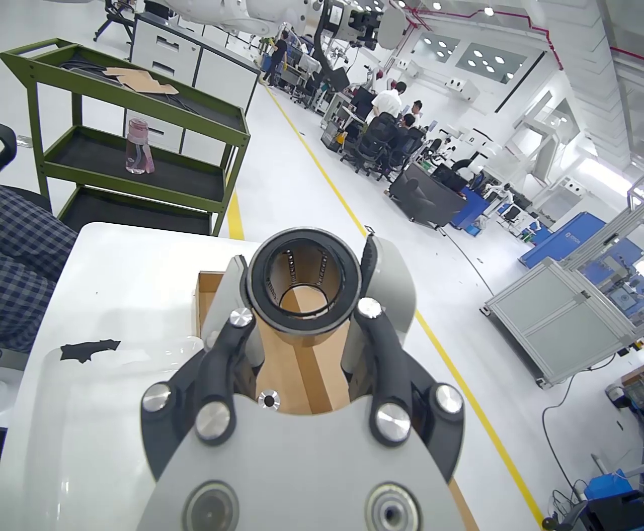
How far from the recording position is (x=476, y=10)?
414.6 centimetres

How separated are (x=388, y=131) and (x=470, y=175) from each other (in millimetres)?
1349

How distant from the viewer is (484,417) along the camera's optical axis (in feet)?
4.545

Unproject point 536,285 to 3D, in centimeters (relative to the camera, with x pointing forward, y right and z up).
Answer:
(194.6, 190.8, -25.6)

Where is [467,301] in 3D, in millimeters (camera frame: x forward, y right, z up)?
(2338, 1528, -459)

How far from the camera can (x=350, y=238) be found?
2.220m

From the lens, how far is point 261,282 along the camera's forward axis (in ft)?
0.352

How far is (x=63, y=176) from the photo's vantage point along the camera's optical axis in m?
0.777

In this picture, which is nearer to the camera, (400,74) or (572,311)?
(572,311)

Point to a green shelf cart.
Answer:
(125, 136)

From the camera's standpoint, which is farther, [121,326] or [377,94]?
[377,94]

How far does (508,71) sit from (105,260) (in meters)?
6.879

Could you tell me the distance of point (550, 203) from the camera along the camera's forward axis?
439.6 cm

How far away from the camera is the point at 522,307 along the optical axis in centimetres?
201.0

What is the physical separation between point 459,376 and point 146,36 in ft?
9.052

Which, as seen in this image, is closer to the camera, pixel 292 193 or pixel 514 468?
pixel 514 468

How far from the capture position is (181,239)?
2.034 feet

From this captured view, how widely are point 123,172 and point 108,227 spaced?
55.1 cm
